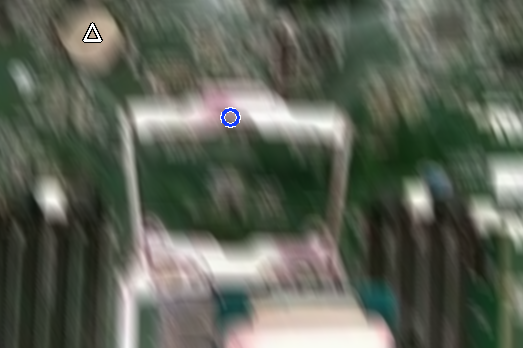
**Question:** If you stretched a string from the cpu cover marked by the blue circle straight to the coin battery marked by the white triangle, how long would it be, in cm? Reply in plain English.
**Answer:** 5.4 centimeters or so.

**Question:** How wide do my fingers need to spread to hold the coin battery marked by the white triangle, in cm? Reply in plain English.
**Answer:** Looks like 2.3 centimeters.

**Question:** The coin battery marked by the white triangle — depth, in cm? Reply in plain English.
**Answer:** Estimated at 20.5 centimeters.

